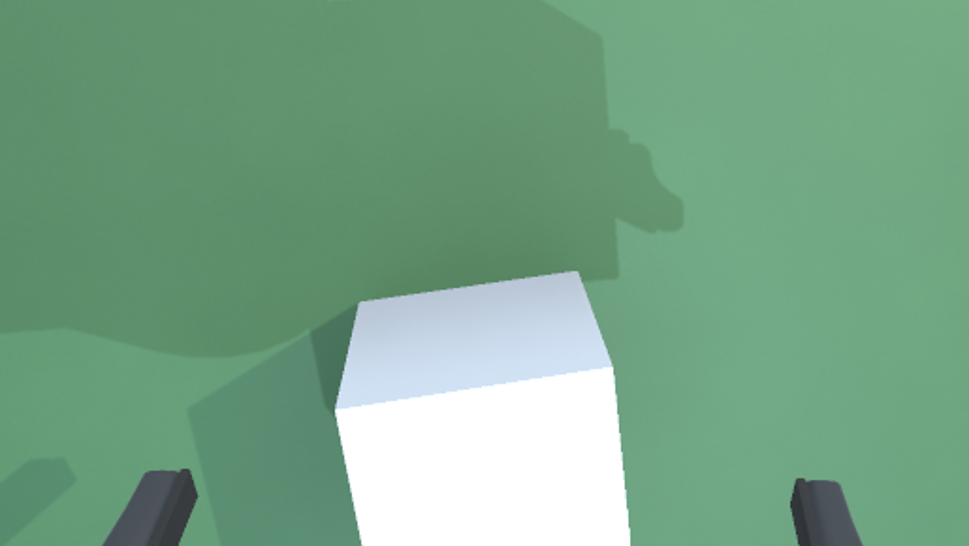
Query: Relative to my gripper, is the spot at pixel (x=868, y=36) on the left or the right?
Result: Right.
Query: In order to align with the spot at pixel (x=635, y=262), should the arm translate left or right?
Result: Right.
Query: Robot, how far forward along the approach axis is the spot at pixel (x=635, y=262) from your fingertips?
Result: 5.3 cm.
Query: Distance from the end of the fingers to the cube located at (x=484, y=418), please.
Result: 1.0 cm.
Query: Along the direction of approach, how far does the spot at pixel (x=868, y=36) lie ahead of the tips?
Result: 7.3 cm.
